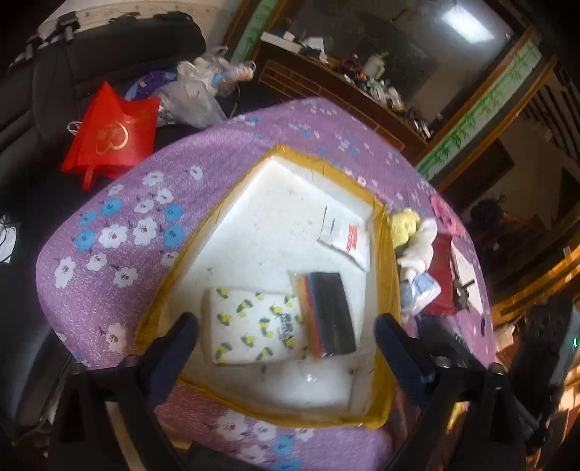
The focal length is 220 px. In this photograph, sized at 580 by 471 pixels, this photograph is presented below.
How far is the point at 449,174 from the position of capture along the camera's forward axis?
3.677 ft

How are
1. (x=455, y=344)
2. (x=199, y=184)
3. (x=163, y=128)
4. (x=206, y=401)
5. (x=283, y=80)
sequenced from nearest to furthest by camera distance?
(x=455, y=344)
(x=206, y=401)
(x=199, y=184)
(x=163, y=128)
(x=283, y=80)

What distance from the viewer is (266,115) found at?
1.213 ft

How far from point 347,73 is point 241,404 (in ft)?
4.746

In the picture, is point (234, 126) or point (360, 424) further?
point (234, 126)

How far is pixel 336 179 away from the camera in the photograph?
0.304 meters

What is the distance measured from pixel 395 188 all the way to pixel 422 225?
0.703 feet

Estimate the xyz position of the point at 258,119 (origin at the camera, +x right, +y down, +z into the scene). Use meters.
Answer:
(-0.051, -0.233, 0.346)

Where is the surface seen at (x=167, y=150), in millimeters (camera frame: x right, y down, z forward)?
(-146, -122, 225)

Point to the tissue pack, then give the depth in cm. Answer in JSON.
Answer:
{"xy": [254, 324], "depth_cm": 14.6}

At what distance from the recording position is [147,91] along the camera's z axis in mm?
629

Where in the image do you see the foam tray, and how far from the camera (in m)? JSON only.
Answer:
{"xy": [276, 232], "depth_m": 0.237}

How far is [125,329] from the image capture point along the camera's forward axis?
0.400 ft

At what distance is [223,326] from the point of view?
0.135 meters

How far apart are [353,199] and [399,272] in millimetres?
128

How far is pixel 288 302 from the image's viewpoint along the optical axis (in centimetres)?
17.2

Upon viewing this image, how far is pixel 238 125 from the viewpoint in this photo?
0.295m

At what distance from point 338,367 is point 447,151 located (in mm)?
1570

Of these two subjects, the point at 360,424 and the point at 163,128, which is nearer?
the point at 360,424
